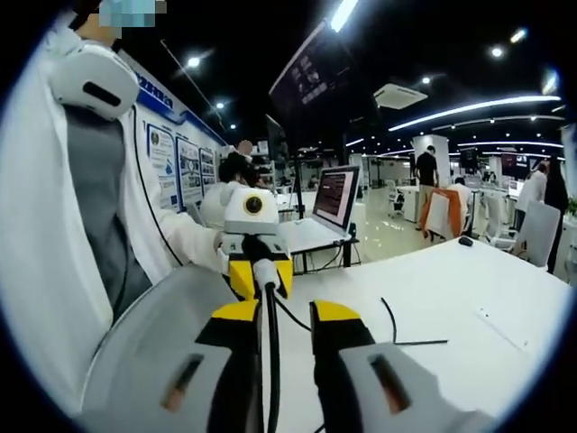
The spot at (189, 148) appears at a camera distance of 283 cm.
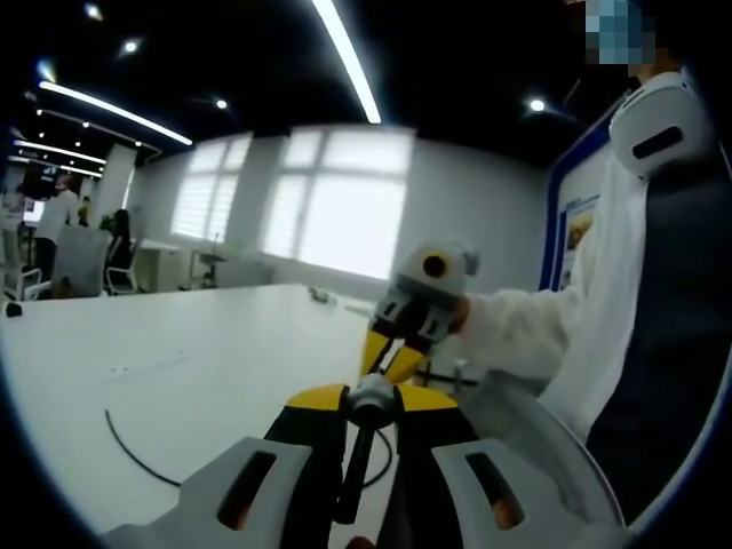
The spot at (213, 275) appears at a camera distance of 268 cm.
